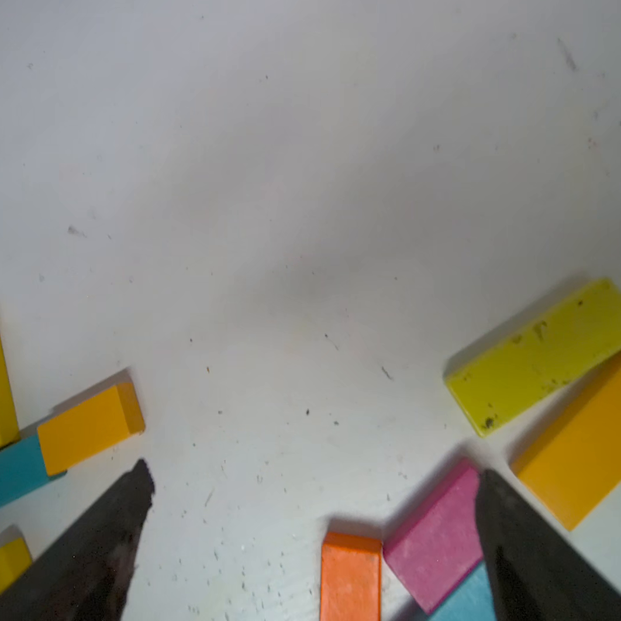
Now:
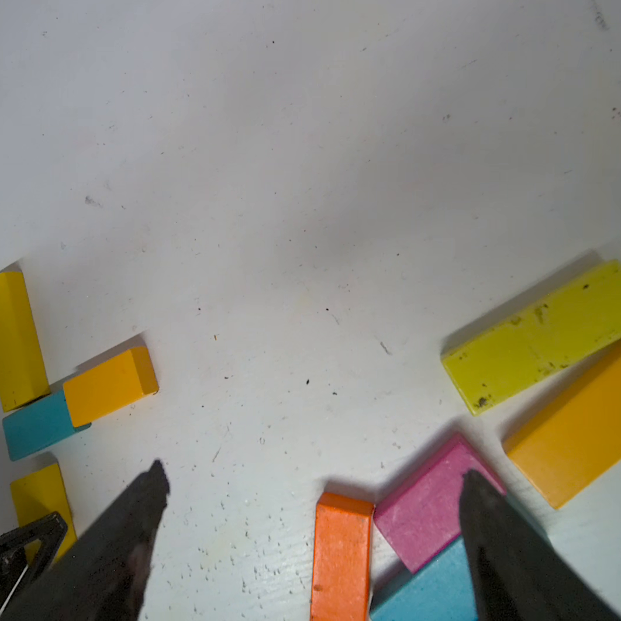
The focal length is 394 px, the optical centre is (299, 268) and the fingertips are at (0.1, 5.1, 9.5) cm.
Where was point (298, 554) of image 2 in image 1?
[302, 603]
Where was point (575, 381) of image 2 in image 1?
[577, 397]
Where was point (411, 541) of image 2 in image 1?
[425, 578]
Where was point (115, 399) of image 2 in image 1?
[96, 440]
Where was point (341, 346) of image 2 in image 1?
[341, 373]
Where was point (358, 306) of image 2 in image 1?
[358, 331]
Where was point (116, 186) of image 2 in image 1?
[102, 216]
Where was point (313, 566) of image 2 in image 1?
[320, 616]
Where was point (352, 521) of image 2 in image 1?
[361, 561]
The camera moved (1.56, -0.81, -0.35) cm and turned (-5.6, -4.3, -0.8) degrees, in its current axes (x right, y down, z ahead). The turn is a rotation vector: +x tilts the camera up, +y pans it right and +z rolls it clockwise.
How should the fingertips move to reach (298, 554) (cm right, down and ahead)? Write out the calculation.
Match in image 1: (302, 603)
Lens distortion: small
Corrected for the turn = (302, 603) rotated by (5.6, 4.3, 0.8) degrees = (326, 543)
Disparity in x = 326 - 298 = 28 px
Pixels from centre = 326 - 299 = 27 px
Depth = (focal length * move right - pixels from centre * move ahead) / disparity = (394 * 1.56 - 27 * (-0.35)) / 28 = (614.64 - (-9.45)) / 28 = 624.09 / 28 = 22.3 cm
Right of the camera ≈ 0.0 cm
Down from the camera ≈ 15.1 cm
Offset = (right, down, depth) - fingertips = (0.0, 15.1, 22.3) - (0.1, 5.1, 9.5) = (-0.1, 10.0, 12.8) cm
Would closing now pinch that exact spot? no
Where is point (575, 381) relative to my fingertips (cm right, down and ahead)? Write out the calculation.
Match in image 1: (577, 397)
Lens distortion: small
Corrected for the turn = (577, 397) rotated by (5.6, 4.3, 0.8) degrees = (613, 366)
Disparity in x = 613 - 575 = 38 px
Pixels from centre = 613 - 299 = 314 px
Depth = (focal length * move right - pixels from centre * move ahead) / disparity = (394 * 1.56 - 314 * (-0.35)) / 38 = (614.64 - (-109.9)) / 38 = 724.54 / 38 = 19.1 cm
Right of the camera ≈ 13.4 cm
Down from the camera ≈ 5.1 cm
Offset = (right, down, depth) - fingertips = (13.4, 5.1, 19.1) - (0.1, 5.1, 9.5) = (13.3, 0.0, 9.6) cm
Would closing now pinch that exact spot? no
